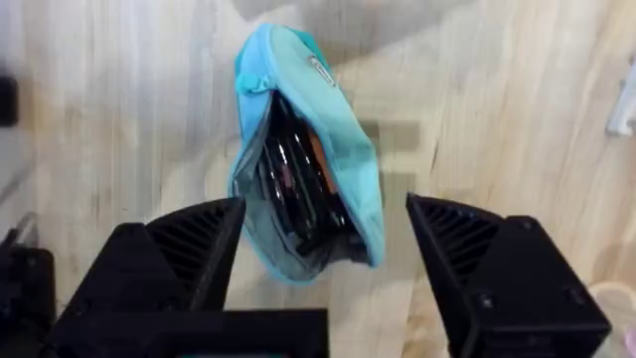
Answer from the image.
### What's the light blue bag @ (281,64)'s width? Give it in inches. Roughly is fine. Leave out the unit.
4

### Estimate the actual length of the light blue bag @ (281,64). Give it in inches. Roughly is fine. Leave out the unit.
9

